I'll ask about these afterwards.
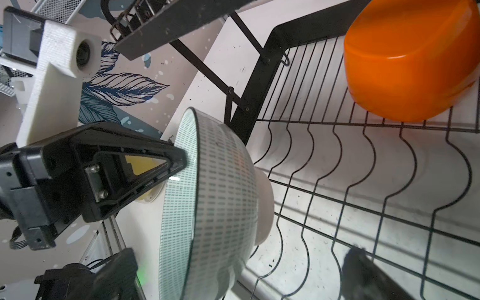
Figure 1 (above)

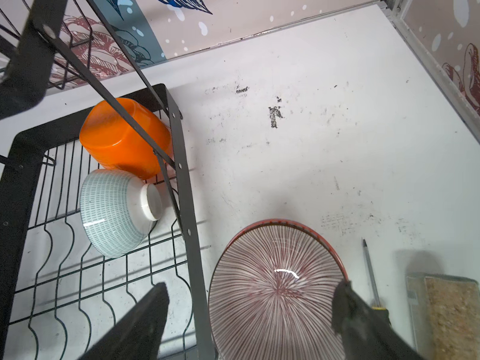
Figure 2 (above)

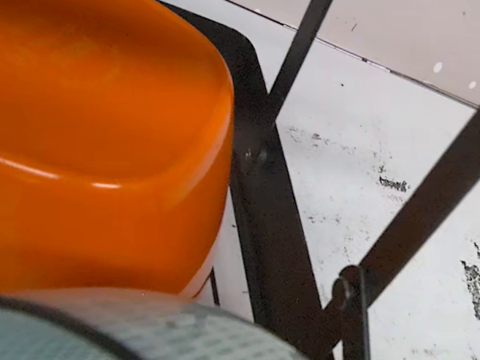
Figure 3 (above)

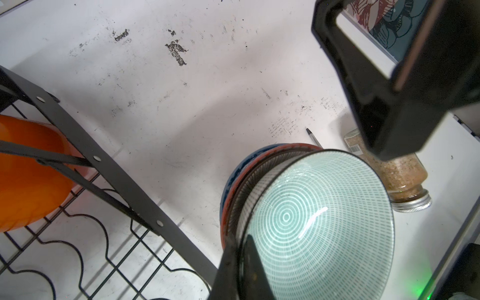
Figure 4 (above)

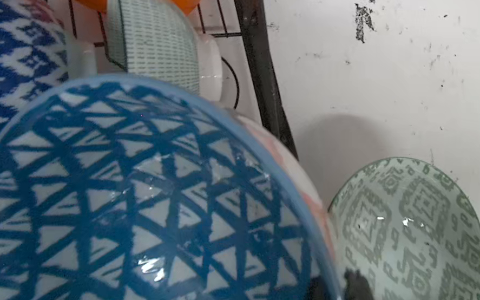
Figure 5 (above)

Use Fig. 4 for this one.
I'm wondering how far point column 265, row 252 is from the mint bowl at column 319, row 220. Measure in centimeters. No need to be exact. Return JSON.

{"answer_cm": 5}

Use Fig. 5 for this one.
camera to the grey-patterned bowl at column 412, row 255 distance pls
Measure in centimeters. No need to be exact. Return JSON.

{"answer_cm": 29}

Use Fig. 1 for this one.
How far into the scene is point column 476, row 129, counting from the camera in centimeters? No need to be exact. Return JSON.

{"answer_cm": 18}

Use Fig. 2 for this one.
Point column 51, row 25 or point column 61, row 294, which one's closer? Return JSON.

{"answer": "point column 51, row 25"}

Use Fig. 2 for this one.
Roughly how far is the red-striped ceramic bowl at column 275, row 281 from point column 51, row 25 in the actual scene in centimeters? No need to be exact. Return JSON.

{"answer_cm": 25}

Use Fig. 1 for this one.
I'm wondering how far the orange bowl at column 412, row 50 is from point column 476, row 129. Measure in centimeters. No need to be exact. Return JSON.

{"answer_cm": 9}

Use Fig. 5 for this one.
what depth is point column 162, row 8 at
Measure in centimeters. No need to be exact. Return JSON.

{"answer_cm": 22}

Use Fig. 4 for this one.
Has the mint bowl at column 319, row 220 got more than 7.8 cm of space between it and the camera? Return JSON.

{"answer": true}

